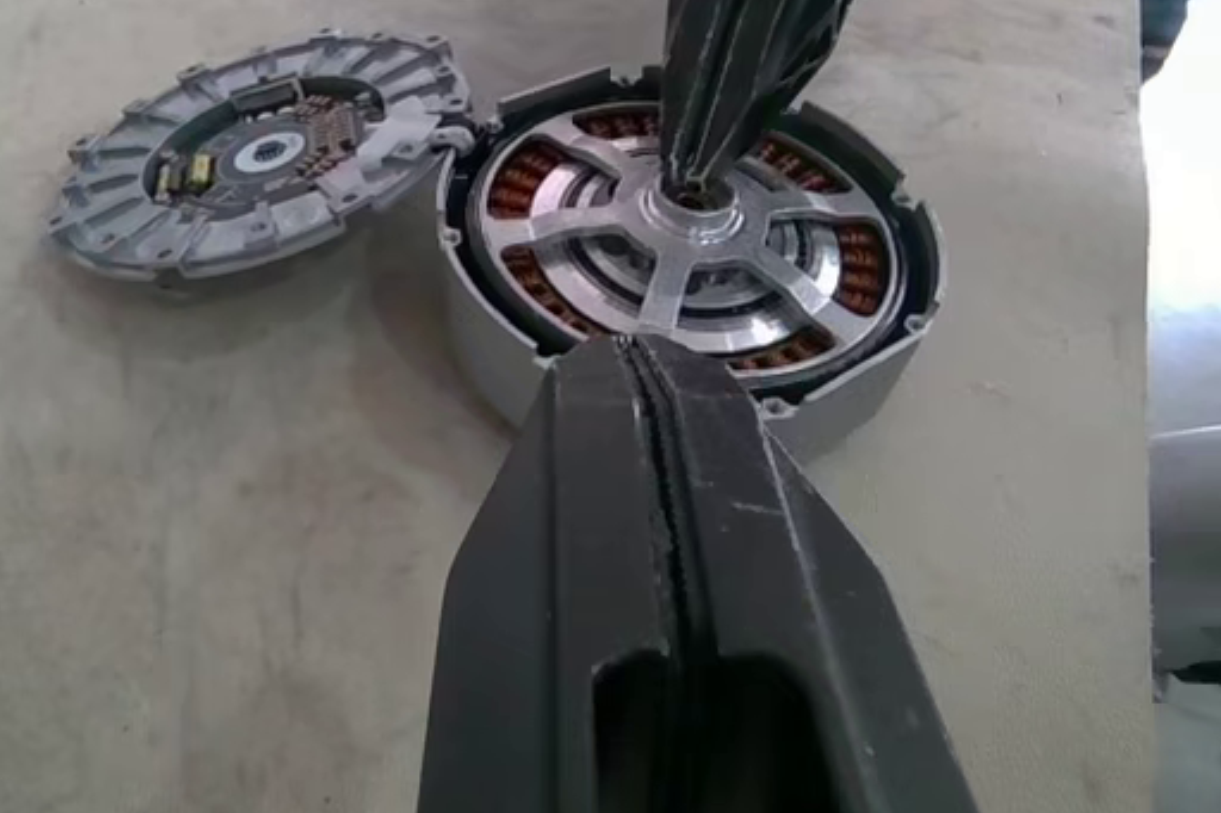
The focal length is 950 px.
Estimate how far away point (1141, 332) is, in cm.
19.2
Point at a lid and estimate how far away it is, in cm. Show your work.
Position in the image: (244, 165)
Opposite edges: (53, 214), (469, 99)
Size in pixels = sqrt((469 - 53)^2 + (214 - 99)^2) = 432 px
True size ≈ 8.6 cm
Distance from the camera = focal length * true size / size in pixels = 950 * 8.6 / 432 = 18.9 cm
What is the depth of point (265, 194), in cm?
18.2
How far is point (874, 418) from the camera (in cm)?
17.5
